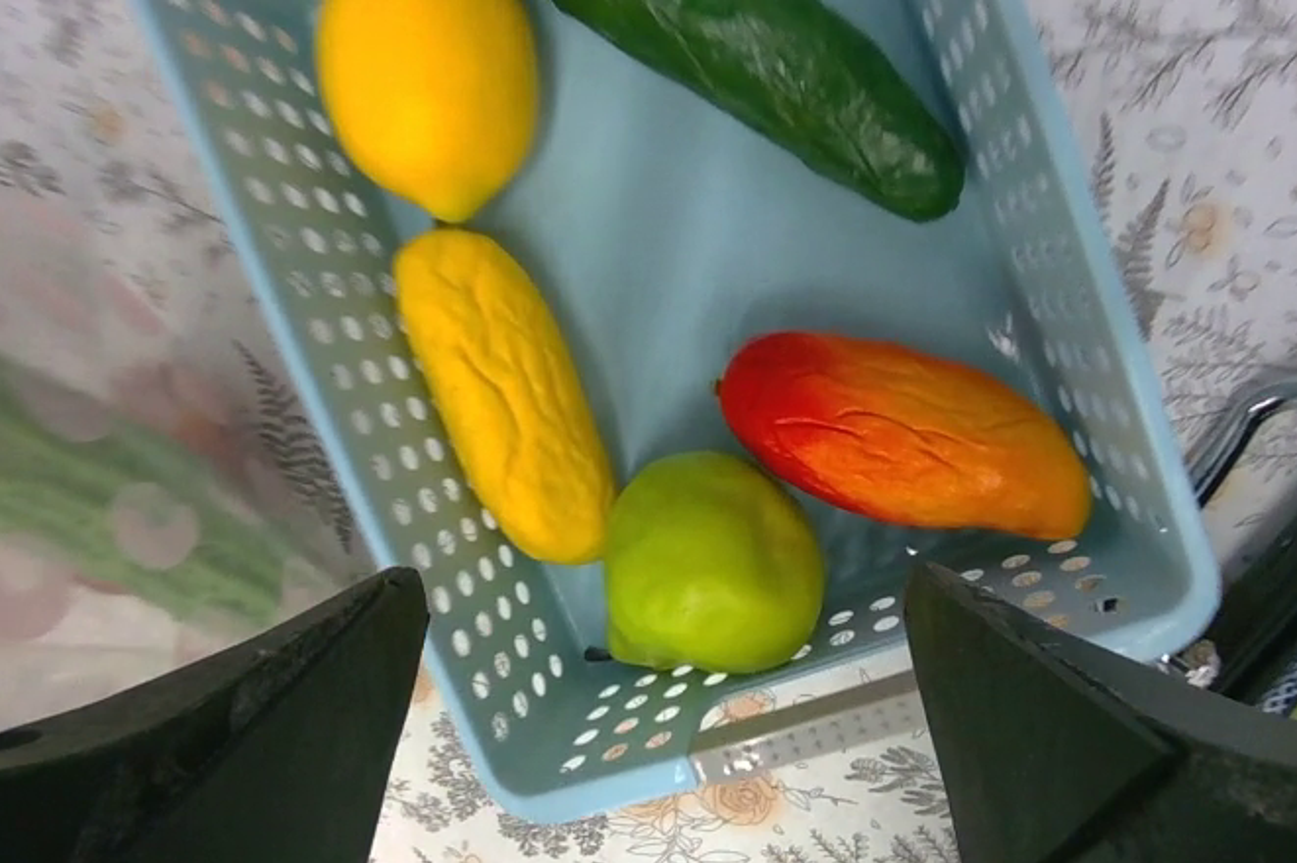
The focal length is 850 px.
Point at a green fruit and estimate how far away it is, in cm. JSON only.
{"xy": [713, 569], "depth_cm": 24.5}
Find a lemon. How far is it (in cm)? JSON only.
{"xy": [424, 59], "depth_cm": 24.5}
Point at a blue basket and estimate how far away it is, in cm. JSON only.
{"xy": [691, 246], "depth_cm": 29.6}
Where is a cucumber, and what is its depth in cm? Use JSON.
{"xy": [772, 57], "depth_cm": 24.1}
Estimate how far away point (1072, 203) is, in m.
0.19
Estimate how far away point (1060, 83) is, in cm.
26.3
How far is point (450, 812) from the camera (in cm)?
36.5
